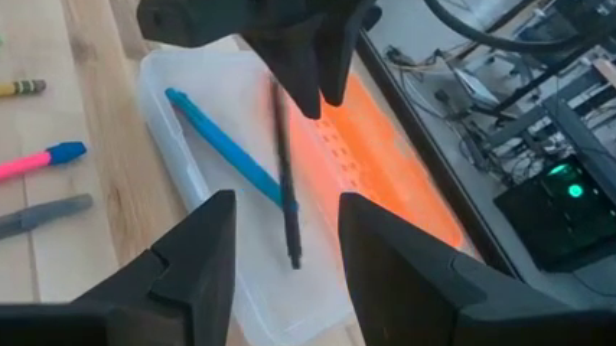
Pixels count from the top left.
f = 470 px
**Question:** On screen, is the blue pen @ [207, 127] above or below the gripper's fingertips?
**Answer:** Above.

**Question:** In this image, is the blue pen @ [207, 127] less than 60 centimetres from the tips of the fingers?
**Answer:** Yes.

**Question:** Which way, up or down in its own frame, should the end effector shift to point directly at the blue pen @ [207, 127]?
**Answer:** Down.

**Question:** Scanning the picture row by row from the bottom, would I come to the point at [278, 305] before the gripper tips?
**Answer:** Yes.

